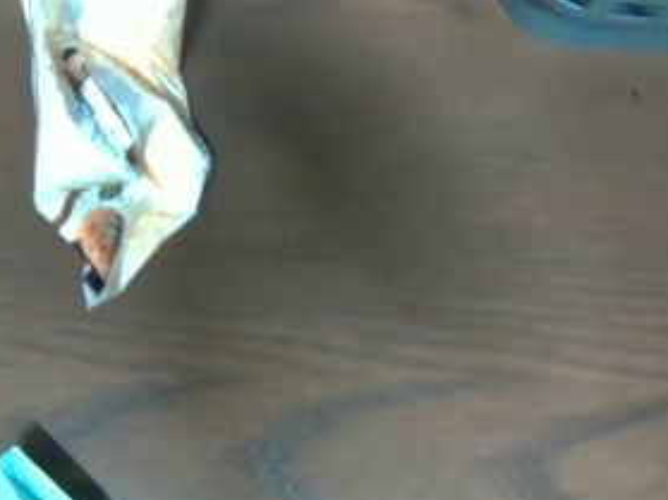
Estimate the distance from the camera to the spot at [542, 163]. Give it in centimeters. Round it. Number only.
37
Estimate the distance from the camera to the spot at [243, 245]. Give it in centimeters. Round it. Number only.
34
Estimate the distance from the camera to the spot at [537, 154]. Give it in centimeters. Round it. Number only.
37
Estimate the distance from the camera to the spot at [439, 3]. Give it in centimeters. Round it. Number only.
39
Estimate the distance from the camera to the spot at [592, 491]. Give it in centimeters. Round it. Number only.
33
